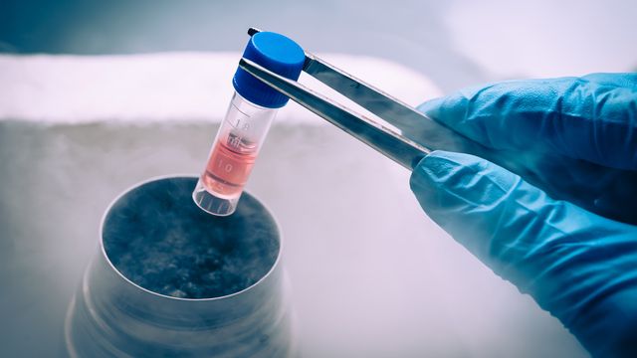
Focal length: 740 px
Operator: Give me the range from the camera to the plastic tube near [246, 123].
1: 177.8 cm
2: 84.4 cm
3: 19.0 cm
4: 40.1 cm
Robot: 3
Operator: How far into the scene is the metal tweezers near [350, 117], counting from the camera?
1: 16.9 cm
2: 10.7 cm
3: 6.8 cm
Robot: 1
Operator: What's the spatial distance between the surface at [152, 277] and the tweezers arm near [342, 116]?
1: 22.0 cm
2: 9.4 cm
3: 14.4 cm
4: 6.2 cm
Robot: 4
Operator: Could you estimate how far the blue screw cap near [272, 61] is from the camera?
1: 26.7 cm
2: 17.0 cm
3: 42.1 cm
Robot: 2
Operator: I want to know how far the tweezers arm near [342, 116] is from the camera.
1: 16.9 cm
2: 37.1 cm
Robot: 1
